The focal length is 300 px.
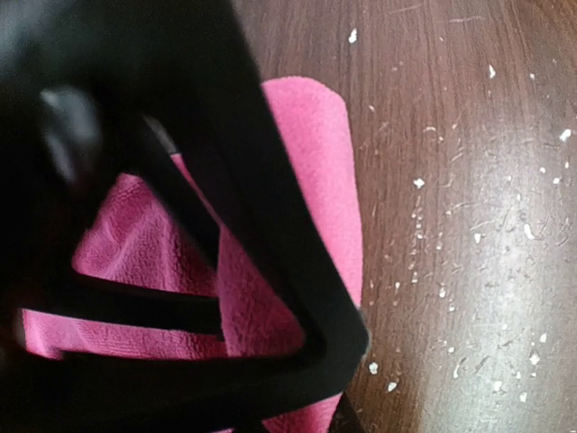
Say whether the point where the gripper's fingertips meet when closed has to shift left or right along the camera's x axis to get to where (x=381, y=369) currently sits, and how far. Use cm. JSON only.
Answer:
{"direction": "right", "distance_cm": 2.9}

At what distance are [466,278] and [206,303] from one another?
0.281ft

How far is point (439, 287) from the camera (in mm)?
96

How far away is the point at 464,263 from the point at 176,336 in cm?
10.6

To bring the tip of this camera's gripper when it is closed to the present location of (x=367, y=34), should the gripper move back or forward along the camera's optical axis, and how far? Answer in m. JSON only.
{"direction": "forward", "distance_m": 0.025}

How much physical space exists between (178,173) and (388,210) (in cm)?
7.1

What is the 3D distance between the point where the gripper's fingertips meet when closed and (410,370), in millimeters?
39

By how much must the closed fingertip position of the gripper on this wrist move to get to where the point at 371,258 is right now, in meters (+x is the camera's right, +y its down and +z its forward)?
(0.026, -0.041, 0.011)

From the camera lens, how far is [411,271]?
100 mm

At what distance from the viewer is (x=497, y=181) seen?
0.310 feet

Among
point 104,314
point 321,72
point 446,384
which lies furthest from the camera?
point 321,72

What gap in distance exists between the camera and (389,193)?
0.106m

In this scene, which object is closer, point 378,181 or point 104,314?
point 104,314

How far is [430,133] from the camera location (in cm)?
10.4

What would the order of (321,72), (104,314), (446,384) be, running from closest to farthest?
(104,314) → (446,384) → (321,72)

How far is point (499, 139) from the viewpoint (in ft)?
0.314

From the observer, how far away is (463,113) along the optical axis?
10.1 cm

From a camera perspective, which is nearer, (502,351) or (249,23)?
(502,351)

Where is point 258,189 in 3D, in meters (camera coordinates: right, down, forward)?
(-0.005, -0.005, 0.039)

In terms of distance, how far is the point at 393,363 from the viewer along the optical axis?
96mm

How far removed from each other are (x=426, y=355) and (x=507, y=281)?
39 mm

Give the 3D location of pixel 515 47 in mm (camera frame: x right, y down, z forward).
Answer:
(100, -81, 97)

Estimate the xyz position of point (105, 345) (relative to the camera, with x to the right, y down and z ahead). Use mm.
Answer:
(-88, 55, 113)

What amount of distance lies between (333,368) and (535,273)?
3.32 inches

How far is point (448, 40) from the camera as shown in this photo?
10.7 centimetres

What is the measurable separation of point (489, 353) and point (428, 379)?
0.024 m

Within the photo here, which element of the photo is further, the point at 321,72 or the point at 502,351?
the point at 321,72
